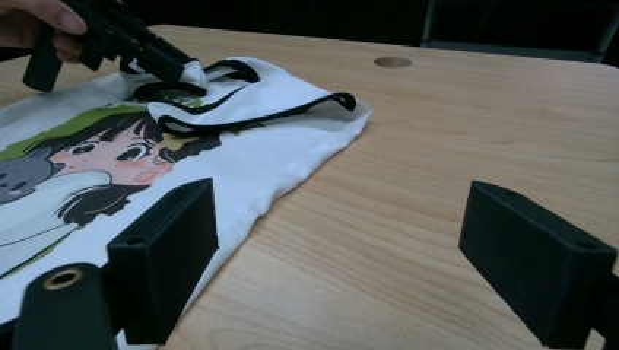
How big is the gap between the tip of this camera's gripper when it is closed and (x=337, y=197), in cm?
8.6

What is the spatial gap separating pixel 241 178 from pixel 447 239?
13.0 cm

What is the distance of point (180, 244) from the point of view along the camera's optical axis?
75 millimetres

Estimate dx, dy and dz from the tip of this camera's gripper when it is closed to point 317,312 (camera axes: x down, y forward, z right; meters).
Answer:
(0.051, 0.024, -0.005)

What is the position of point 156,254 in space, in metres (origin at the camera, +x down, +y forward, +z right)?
(0.016, 0.065, -0.031)

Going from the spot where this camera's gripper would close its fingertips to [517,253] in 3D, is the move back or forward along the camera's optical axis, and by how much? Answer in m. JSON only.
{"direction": "back", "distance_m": 0.036}

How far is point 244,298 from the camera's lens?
14.3 centimetres

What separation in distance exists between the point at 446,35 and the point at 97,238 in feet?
6.339

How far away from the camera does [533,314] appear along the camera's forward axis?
0.072m

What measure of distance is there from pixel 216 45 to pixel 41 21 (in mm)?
262

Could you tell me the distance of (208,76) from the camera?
0.361m

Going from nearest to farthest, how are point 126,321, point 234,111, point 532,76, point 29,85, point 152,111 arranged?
point 126,321
point 152,111
point 234,111
point 29,85
point 532,76

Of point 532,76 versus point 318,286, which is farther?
point 532,76

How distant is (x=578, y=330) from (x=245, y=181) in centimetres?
17.5

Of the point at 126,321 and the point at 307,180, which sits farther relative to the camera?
the point at 307,180

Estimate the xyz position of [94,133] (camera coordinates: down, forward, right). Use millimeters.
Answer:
(-37, 276, -188)

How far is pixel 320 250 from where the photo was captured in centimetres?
16.4

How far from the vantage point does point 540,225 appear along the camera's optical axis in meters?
0.070

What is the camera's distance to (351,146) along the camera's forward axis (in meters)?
0.247

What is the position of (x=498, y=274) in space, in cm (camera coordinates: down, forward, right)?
(2.6, 8.4, 5.1)

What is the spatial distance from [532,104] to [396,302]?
10.44 inches

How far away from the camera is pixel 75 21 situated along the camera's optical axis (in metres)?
0.263

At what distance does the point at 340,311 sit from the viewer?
0.136 m

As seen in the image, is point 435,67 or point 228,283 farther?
point 435,67

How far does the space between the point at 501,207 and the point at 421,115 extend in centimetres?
21.9

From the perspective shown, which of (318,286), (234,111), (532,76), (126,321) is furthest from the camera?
(532,76)

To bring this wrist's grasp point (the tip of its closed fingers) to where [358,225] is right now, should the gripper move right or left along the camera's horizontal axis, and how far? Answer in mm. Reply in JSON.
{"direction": "right", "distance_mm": 19}
